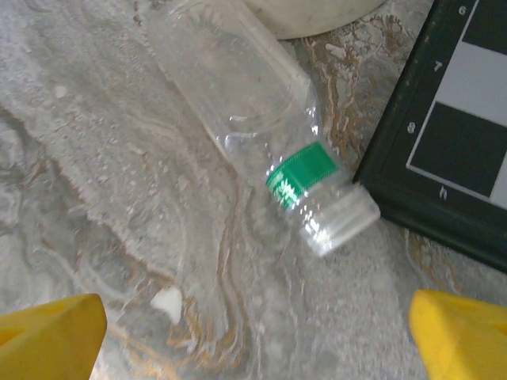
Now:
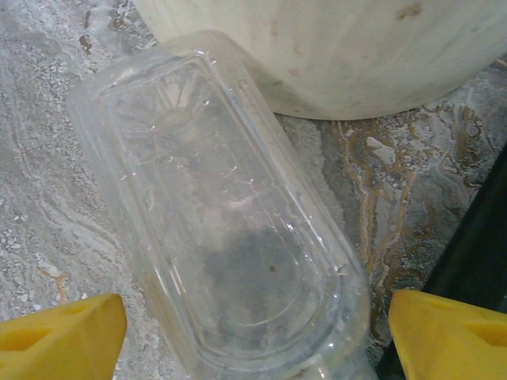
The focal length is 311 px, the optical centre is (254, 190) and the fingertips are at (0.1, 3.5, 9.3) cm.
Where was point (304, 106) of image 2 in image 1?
[279, 27]
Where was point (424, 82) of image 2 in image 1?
out of view
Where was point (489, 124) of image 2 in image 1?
[408, 23]
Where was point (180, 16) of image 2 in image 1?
out of view
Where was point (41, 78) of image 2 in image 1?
[113, 45]
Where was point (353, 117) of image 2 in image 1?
[314, 32]
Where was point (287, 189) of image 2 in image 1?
[269, 51]
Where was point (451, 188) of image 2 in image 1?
[385, 66]
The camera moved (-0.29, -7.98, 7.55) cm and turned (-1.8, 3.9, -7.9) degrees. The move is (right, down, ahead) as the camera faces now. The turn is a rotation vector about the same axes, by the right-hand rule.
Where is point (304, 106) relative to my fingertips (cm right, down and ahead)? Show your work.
In image 1: (279, 27)
Lens distortion: small
With the camera's turn undone = (279, 27) rotated by (1.8, -3.9, 7.9) degrees = (281, 19)
Parallax in y = 19 - 106 = -87 px
Pixels from centre = 19 - 190 = -171 px
Depth = (focal length * move down - pixels from centre * move ahead) / parallax = (311 * (-7.98) - (-171) * 7.55) / (-87) = (-2481.78 - (-1291.05)) / (-87) = -1190.73 / (-87) = 13.7 cm
Right of the camera = (x - centre x) * depth / focal length = (304 - 254) * 13.7 / 311 = 2.2 cm
Down from the camera = (y - centre y) * depth / focal length = (106 - 190) * 13.7 / 311 = -3.7 cm
Offset = (right, down, depth) - fingertips = (2.2, -3.7, 13.7) - (0.1, 3.5, 9.3) = (2.1, -7.2, 4.4) cm
Would the fingertips close on that exact spot? no
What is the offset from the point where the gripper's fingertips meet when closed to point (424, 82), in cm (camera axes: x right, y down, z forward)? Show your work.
In image 1: out of view, so can't triangulate
Depth: about 11.2 cm
Right of the camera = (x - centre x) * depth / focal length = (424 - 254) * 11.2 / 311 = 6.1 cm
Down from the camera = (y - centre y) * depth / focal length = (82 - 190) * 11.2 / 311 = -3.9 cm
Offset = (right, down, depth) - fingertips = (6.1, -3.9, 11.2) - (0.1, 3.5, 9.3) = (6.0, -7.4, 1.9) cm
Would the fingertips close on that exact spot? no
